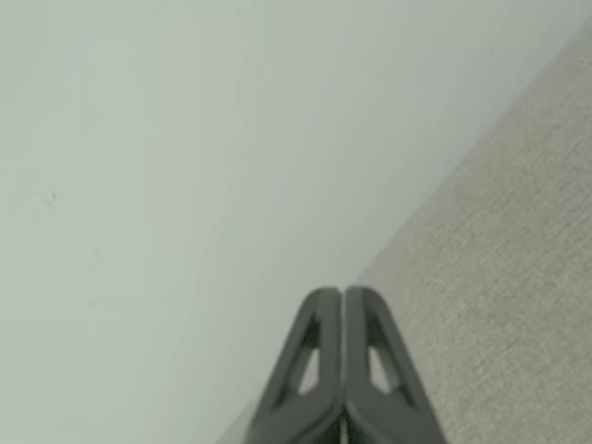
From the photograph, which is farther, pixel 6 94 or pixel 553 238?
pixel 6 94

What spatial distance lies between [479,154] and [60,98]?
16.73 inches

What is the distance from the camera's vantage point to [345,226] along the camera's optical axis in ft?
2.299

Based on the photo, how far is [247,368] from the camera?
80.4 centimetres

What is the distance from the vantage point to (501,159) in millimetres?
388

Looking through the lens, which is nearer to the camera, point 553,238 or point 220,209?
point 553,238

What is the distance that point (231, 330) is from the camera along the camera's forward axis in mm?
781

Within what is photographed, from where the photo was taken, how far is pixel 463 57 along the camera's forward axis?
61.0cm

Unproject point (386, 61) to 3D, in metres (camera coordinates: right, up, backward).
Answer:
(0.083, 0.146, -0.619)

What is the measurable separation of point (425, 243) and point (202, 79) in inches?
12.52

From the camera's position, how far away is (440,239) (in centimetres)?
40.1

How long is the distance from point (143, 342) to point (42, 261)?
0.147 m

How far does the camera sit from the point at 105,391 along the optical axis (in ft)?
2.780

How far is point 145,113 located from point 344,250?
0.243 m

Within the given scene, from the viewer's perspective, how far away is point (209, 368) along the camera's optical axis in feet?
2.662

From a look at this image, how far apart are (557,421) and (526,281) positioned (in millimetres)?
76

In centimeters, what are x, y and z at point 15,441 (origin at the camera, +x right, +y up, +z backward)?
(-38.1, -29.9, -90.8)

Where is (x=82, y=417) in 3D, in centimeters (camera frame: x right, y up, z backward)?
(-27.9, -25.5, -87.3)

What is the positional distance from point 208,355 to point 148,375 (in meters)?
0.086

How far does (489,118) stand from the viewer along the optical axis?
63.3cm
